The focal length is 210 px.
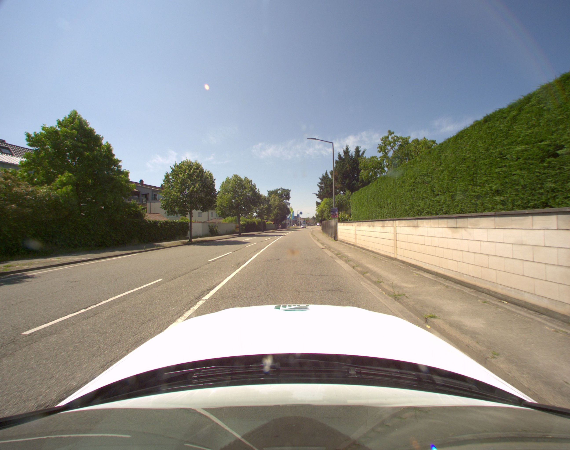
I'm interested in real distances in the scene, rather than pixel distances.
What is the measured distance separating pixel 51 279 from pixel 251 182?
26049 millimetres

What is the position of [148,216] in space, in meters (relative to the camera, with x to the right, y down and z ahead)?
(-12.66, -0.63, 19.22)

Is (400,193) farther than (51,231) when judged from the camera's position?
No

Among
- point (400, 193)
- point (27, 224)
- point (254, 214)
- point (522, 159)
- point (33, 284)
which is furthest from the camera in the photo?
point (254, 214)

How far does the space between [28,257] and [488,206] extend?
1863 cm

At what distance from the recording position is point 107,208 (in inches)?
621

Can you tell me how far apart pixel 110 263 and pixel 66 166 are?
448 inches

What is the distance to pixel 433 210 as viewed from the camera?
6697 mm

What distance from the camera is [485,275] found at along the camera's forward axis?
4.15 meters

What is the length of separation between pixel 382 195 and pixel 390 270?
5.04 metres

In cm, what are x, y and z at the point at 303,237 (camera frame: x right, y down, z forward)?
(170, 162, 2511)

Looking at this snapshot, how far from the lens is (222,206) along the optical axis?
2826 centimetres

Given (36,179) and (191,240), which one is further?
(191,240)

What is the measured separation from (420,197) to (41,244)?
18936 mm

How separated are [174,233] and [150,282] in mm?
18390

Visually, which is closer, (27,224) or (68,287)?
(68,287)

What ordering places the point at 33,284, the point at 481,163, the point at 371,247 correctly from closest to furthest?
the point at 481,163 → the point at 33,284 → the point at 371,247

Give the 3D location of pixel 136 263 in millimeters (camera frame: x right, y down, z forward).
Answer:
(-6295, 1624, 8784)

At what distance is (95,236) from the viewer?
575 inches

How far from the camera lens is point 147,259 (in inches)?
391

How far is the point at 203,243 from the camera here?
1809 centimetres

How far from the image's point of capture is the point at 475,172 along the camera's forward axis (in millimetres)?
5087

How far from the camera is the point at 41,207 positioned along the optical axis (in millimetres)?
11717
